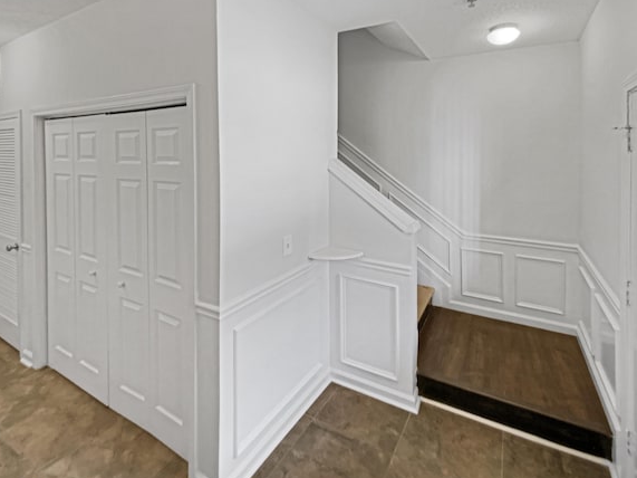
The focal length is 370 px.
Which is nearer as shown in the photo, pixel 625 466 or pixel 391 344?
pixel 625 466

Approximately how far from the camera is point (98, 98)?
206 centimetres

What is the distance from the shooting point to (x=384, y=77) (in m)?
3.63

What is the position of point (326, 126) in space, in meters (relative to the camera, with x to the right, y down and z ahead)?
(0.05, -0.77, 2.54)

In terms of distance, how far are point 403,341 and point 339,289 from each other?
0.55m

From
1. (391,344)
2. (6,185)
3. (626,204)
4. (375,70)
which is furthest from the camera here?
(375,70)

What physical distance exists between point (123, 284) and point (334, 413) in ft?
4.98

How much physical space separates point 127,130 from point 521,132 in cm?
300

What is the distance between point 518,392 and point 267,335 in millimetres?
1615

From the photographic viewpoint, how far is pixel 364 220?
2512 millimetres

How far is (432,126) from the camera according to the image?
348 centimetres

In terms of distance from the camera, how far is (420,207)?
11.9 ft

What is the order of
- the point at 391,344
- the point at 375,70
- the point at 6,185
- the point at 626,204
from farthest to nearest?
the point at 375,70
the point at 6,185
the point at 391,344
the point at 626,204

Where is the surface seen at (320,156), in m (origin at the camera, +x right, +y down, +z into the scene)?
(0.02, -0.56, 2.49)

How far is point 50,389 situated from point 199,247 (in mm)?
1837

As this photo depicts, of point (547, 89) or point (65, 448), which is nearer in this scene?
point (65, 448)

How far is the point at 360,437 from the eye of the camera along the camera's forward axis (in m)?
2.12

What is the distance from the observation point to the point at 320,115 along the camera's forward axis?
247 centimetres

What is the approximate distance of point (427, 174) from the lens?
11.7ft

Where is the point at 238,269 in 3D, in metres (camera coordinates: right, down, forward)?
(-0.39, 0.15, 1.76)

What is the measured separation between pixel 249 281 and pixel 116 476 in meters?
1.18

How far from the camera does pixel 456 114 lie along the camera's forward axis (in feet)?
11.0

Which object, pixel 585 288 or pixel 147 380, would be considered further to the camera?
pixel 585 288
